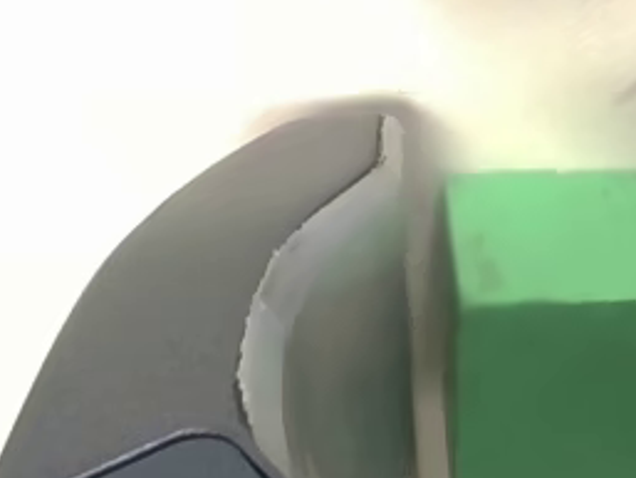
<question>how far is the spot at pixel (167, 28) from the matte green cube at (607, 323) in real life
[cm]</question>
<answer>approximately 7.3 cm</answer>
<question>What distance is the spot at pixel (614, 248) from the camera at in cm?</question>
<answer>approximately 11.8 cm</answer>
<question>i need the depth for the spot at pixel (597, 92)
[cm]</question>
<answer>approximately 13.6 cm</answer>
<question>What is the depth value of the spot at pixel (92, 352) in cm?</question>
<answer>approximately 8.5 cm</answer>
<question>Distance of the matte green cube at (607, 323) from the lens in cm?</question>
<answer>approximately 11.0 cm</answer>
